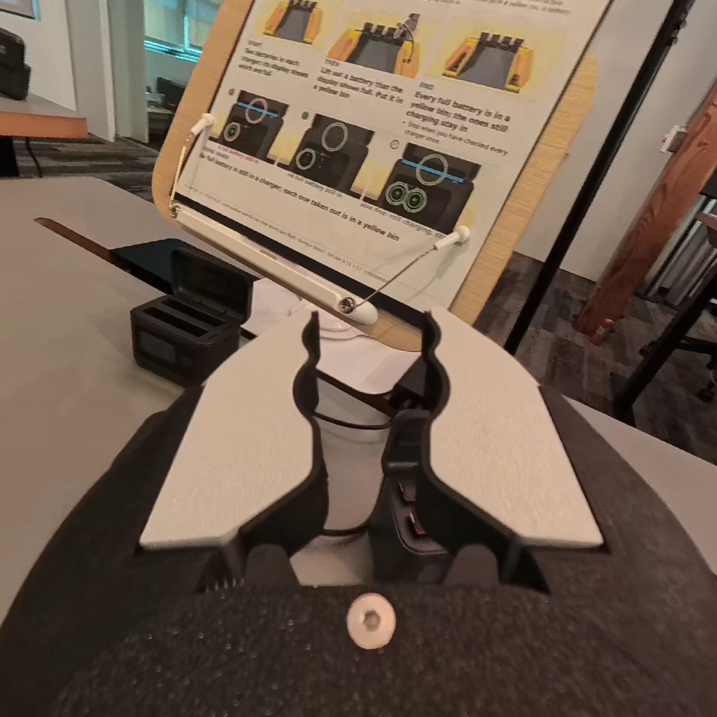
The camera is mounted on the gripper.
Prompt: Which of the spot at pixel (623,272) and the spot at pixel (657,95) is the camera farther from?
Response: The spot at pixel (657,95), by depth.

Prompt: Which of the spot at pixel (527,209) and the spot at pixel (277,391) is the camera farther from?
Response: The spot at pixel (527,209), by depth.

Prompt: Which of the spot at pixel (396,456) and the spot at pixel (608,573) is the camera farther from?
Response: The spot at pixel (396,456), by depth.

Prompt: Estimate how far from the lens the spot at pixel (425,111) is. (in millimeters)
Response: Estimated at 273 mm.

Prompt: The spot at pixel (527,209) to the spot at pixel (425,111), how far? (in millimeters)
Response: 103 mm

Prompt: What's the as-the-crow-flies distance from the spot at pixel (623,272) to the spot at pixel (396,456)? (in millimeters)
Response: Straight line: 2462 mm.

Prompt: Could you tell me how far apart the spot at pixel (277,391) and the spot at pixel (657,95) really are? (in millimeters)
Response: That's roughly 3961 mm.

